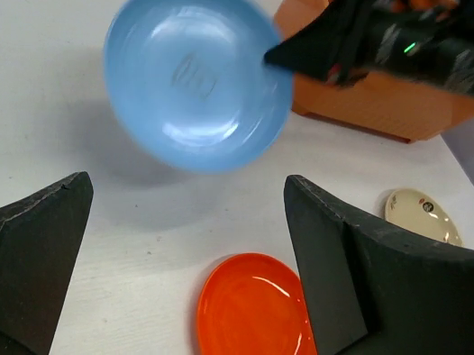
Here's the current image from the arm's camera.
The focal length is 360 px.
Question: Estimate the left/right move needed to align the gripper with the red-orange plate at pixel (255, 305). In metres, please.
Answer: 0.07 right

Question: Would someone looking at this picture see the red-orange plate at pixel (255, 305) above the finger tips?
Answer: no

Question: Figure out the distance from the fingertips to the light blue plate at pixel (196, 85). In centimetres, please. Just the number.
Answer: 24

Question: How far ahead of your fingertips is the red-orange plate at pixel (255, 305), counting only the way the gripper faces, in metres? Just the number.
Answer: 0.03

